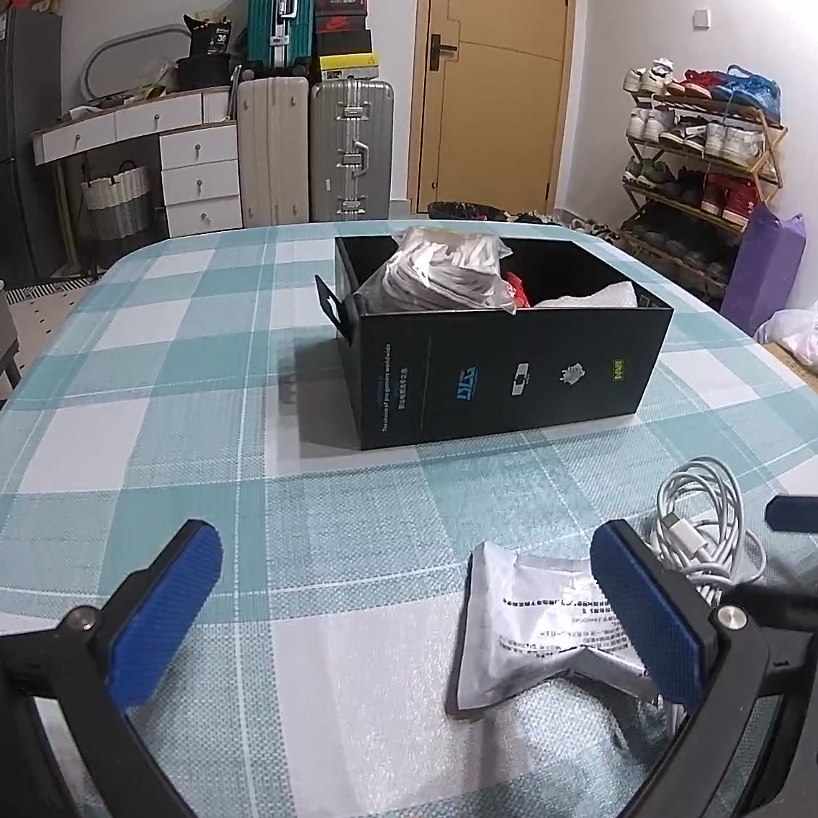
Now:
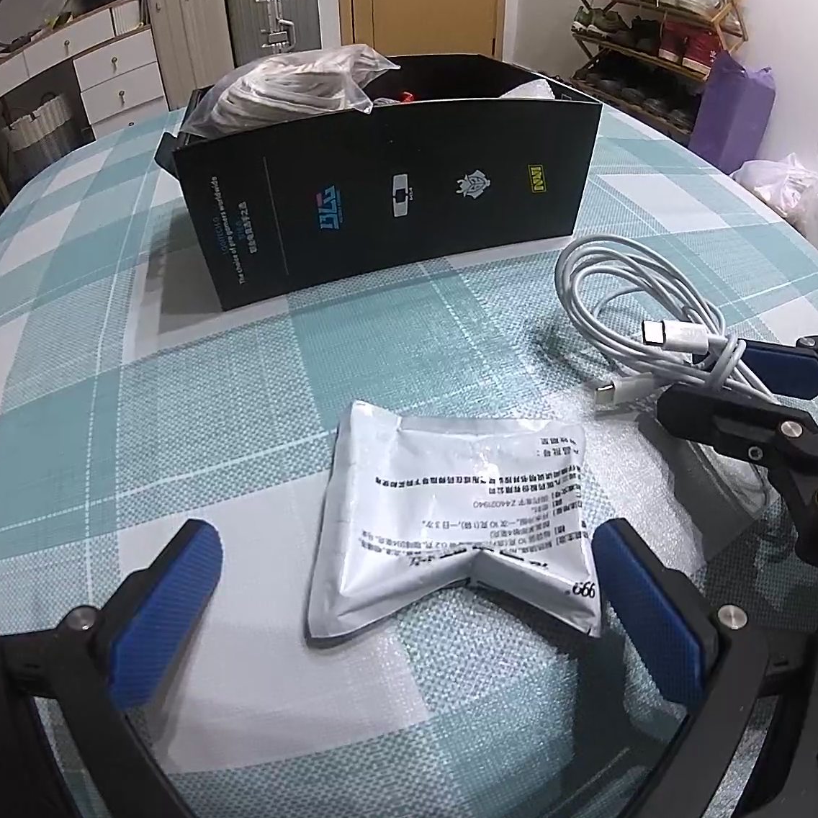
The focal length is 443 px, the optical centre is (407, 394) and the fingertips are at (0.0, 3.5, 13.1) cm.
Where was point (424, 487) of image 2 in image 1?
[538, 607]
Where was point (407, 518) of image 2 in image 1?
[526, 628]
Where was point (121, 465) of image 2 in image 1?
[273, 566]
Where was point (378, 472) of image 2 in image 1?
[504, 594]
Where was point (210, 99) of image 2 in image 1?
[383, 269]
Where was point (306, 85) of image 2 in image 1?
[466, 279]
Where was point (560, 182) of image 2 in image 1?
[633, 372]
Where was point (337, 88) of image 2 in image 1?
[488, 286]
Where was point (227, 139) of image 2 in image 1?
[405, 316]
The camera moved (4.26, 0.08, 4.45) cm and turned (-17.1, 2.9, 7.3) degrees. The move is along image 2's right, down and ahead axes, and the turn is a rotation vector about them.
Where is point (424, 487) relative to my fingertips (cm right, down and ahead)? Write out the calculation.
Match in image 1: (538, 607)
Lens distortion: too large to triangulate
Depth: about 11.9 cm
Right of the camera = (x - centre x) * depth / focal length = (424 - 407) * 11.9 / 443 = 0.5 cm
Down from the camera = (y - centre y) * depth / focal length = (487 - 394) * 11.9 / 443 = 2.5 cm
From the fingertips = (right, down, depth) - fingertips = (0.5, 2.5, 11.9) - (0.0, 3.5, 13.1) = (0.5, -1.0, -1.2) cm
Between the fingers? maybe
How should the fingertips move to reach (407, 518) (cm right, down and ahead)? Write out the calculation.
Match in image 1: (526, 628)
Lens distortion: too large to triangulate
Depth: about 11.4 cm
Right of the camera = (x - centre x) * depth / focal length = (407 - 407) * 11.4 / 443 = 0.0 cm
Down from the camera = (y - centre y) * depth / focal length = (518 - 394) * 11.4 / 443 = 3.2 cm
From the fingertips = (right, down, depth) - fingertips = (0.0, 3.2, 11.4) - (0.0, 3.5, 13.1) = (0.0, -0.3, -1.7) cm
Between the fingers? yes
